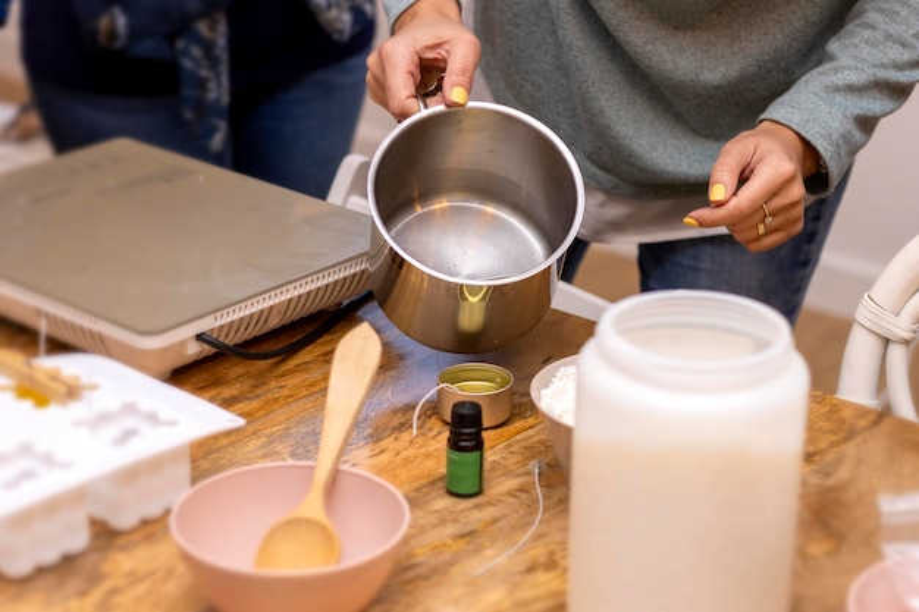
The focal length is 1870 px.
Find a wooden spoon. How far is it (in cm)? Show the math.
Pixel: (338, 424)
Edges: (291, 568), (367, 325)
Apparent size = √((367 − 291)² + (568 − 325)²) = 255 px
Real size ≈ 14.4 cm
Depth = focal length × real size / apparent size = 1870 × 14.4 / 255 = 105.6 cm
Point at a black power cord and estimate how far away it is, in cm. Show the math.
Pixel: (295, 342)
Edges: (198, 341), (372, 294)
Apparent size = √((372 − 198)² + (341 − 294)²) = 180 px
Real size ≈ 12.7 cm
Depth = focal length × real size / apparent size = 1870 × 12.7 / 180 = 131.9 cm
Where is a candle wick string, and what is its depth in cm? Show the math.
Pixel: (532, 527)
Edges: (477, 576), (542, 464)
Apparent size = √((542 − 477)² + (576 − 464)²) = 129 px
Real size ≈ 8.0 cm
Depth = focal length × real size / apparent size = 1870 × 8.0 / 129 = 116.0 cm
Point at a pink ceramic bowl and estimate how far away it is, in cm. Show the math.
Pixel: (551, 419)
Edges: (546, 366), (565, 474)
Apparent size = √((565 − 546)² + (474 − 366)²) = 110 px
Real size ≈ 6.6 cm
Depth = focal length × real size / apparent size = 1870 × 6.6 / 110 = 112.2 cm
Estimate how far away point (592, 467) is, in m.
0.95
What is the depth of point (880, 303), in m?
1.27
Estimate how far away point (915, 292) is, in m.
1.27
